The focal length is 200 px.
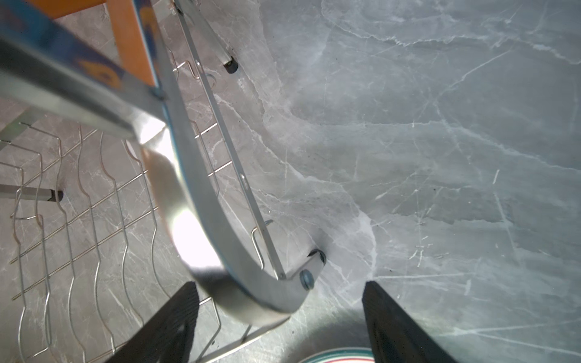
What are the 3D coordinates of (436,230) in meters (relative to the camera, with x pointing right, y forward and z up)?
(0.124, 0.165, -0.042)

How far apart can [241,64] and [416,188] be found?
0.230 m

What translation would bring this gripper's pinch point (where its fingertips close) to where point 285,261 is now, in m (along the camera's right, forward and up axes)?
(0.003, 0.099, -0.026)

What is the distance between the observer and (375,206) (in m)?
0.181

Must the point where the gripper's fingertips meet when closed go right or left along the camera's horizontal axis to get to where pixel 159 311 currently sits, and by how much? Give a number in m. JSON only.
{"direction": "left", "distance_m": 0.044}

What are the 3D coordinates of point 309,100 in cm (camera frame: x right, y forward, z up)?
(2.7, 21.7, 7.5)

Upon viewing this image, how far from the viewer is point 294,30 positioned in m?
0.239

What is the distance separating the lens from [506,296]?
14.7 cm

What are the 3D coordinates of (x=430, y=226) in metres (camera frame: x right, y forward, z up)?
(0.120, 0.167, -0.039)

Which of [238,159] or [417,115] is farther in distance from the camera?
[238,159]

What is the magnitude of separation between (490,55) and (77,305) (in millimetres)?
507

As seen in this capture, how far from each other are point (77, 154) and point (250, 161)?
0.285 meters

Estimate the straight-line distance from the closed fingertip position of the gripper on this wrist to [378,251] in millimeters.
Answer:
115

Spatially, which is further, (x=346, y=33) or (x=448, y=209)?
(x=346, y=33)

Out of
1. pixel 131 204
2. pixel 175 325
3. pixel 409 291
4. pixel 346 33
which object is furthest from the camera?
pixel 131 204

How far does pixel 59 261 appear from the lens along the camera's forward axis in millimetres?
274

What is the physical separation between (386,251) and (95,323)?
332 millimetres

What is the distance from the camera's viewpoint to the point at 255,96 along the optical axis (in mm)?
237

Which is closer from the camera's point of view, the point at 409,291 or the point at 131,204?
the point at 409,291

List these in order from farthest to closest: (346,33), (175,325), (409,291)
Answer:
(346,33) → (409,291) → (175,325)

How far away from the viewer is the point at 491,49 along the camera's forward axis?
0.179 metres

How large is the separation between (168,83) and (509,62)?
26.1cm

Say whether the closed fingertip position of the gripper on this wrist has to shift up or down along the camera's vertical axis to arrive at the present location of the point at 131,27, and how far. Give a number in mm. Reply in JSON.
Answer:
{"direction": "up", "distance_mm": 101}

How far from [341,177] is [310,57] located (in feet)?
0.431

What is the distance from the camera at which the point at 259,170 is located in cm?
21.8

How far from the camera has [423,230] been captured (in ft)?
0.551

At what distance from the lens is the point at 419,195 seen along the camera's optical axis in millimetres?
173
